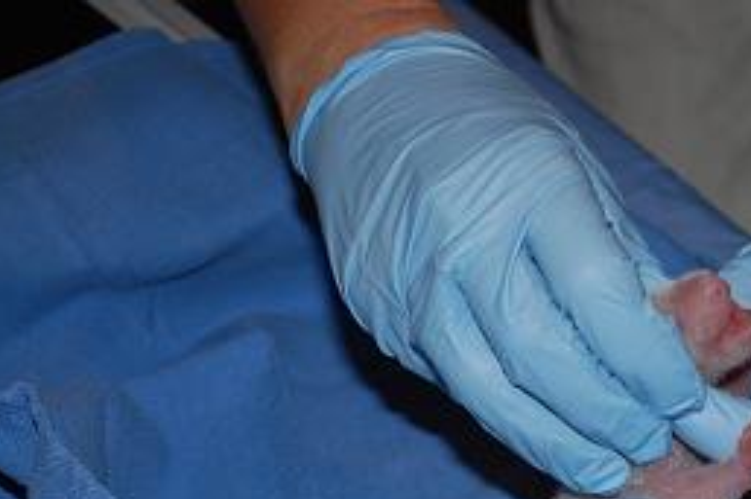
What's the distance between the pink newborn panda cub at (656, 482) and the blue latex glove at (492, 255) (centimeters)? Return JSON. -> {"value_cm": 8.9}
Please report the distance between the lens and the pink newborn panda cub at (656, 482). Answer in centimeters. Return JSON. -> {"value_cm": 76.0}
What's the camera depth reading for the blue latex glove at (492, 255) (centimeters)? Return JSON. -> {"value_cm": 75.4}
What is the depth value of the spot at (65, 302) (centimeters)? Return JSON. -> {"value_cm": 90.7}
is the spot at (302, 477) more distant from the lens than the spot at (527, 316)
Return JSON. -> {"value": true}
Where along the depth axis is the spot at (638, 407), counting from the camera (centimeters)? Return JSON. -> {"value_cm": 74.8}
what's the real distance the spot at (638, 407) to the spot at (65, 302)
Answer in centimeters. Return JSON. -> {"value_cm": 27.1}
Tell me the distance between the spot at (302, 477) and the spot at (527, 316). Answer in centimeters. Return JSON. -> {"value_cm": 15.3}
